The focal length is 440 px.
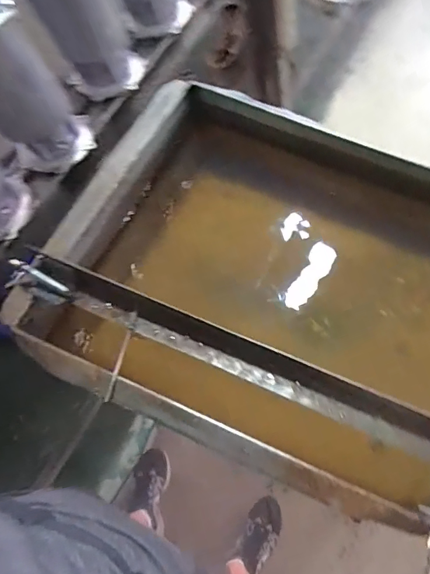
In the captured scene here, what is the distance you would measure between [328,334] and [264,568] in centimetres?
80.6

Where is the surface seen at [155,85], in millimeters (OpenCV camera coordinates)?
(-100, -388, 980)

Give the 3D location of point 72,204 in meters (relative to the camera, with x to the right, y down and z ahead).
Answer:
(-0.229, -0.132, 0.856)

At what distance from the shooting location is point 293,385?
62.4 cm

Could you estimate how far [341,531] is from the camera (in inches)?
46.10

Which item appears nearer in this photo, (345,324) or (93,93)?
(345,324)

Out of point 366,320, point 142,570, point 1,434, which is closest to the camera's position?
point 142,570

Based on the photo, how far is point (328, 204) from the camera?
3.329 feet

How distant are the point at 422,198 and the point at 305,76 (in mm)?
1368

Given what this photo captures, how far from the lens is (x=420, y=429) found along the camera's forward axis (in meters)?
0.558

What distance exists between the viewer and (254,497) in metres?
1.274

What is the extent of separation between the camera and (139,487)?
1357 millimetres

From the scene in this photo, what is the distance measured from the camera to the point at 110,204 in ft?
2.901

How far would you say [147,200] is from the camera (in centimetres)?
91.3

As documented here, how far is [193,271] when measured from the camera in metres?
1.110

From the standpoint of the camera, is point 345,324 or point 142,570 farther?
point 345,324

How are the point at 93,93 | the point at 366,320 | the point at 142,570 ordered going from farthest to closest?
1. the point at 93,93
2. the point at 366,320
3. the point at 142,570

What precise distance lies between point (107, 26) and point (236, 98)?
28.5 cm

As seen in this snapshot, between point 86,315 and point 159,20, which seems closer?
point 86,315

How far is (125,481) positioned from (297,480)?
0.943 meters

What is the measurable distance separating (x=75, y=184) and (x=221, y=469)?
91.1 centimetres

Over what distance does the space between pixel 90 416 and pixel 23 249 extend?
2.532 ft

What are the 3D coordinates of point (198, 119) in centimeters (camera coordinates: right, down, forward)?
(-1.8, -32.8, 97.5)
